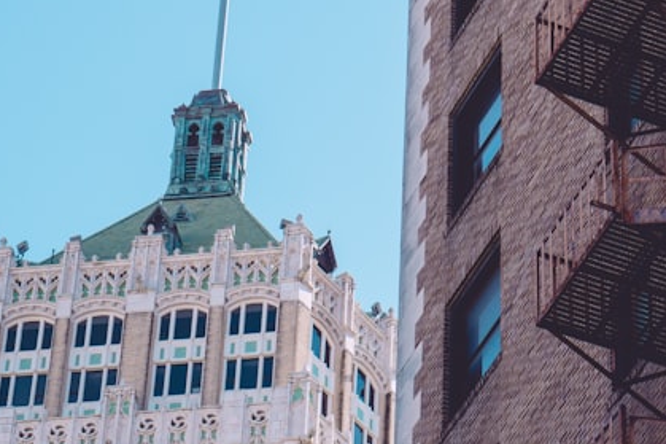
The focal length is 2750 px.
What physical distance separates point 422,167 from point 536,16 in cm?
617

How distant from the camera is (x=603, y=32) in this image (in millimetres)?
29742

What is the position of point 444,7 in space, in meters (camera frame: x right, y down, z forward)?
(1.58, -3.04, 38.88)

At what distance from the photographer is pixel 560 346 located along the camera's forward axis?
3149 cm

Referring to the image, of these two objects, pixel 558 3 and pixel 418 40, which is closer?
pixel 558 3

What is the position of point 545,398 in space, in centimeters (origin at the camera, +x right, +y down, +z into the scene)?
(244, 202, 3142)

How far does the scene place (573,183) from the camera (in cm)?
3215

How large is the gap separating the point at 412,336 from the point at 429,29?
509 centimetres

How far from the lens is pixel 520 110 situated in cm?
3456

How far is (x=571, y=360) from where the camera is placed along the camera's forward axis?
3104cm

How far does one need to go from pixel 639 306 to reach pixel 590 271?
0.79 metres

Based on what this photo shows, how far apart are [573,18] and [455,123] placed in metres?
5.67

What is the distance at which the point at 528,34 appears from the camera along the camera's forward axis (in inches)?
1361

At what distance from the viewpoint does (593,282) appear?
28280 millimetres

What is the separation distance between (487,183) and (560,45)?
17.8ft

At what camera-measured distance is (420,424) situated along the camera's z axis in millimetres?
35366

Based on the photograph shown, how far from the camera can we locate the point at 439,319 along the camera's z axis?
117ft

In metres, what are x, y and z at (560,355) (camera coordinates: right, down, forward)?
(2.60, 1.53, 31.37)

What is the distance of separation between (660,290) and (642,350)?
32.2 inches

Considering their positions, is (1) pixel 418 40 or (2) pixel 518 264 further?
(1) pixel 418 40
